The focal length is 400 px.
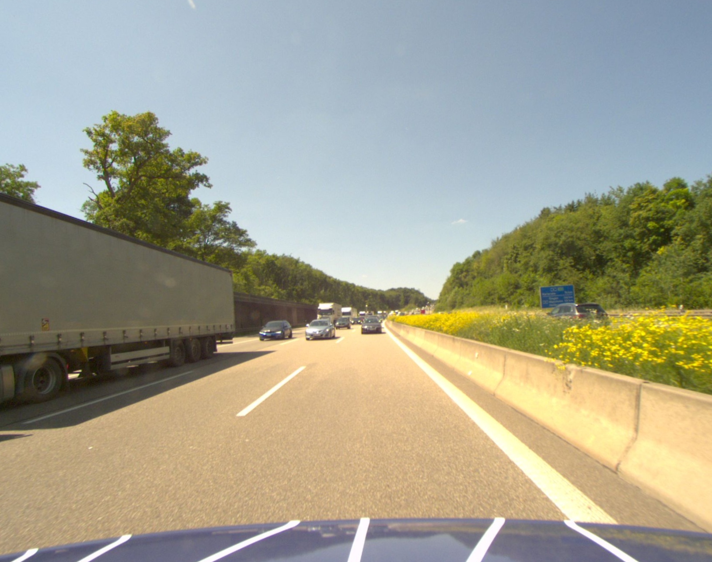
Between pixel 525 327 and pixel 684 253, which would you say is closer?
pixel 525 327

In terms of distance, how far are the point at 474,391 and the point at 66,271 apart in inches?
365

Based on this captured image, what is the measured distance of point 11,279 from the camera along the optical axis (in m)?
7.68

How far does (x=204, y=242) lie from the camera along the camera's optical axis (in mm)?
56801

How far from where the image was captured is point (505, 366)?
6787 mm

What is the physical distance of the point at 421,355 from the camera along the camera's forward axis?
1561cm

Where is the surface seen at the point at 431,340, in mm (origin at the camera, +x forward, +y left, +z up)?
(15475, -2972, -2399)

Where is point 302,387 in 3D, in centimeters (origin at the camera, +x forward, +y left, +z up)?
(924, 126, -256)

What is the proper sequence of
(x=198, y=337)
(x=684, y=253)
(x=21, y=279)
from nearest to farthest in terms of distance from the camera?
(x=21, y=279)
(x=198, y=337)
(x=684, y=253)

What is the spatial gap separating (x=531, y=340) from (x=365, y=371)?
5.49 metres

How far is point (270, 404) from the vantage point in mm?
7602

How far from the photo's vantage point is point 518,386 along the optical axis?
6.16m

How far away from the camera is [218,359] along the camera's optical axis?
16.9 meters

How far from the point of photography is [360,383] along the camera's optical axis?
9644 mm

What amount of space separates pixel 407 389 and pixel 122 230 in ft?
133

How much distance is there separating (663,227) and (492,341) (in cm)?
5569

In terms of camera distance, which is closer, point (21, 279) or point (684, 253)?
point (21, 279)

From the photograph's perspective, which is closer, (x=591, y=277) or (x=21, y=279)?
(x=21, y=279)

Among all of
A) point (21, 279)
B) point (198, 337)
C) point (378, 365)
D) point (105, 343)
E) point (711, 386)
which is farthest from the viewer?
point (198, 337)

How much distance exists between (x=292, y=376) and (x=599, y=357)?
27.0 ft

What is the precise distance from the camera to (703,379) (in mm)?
3194

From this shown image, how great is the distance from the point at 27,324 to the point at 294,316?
6755cm

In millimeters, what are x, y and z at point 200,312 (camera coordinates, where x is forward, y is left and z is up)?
(15733, 6059, -1308)
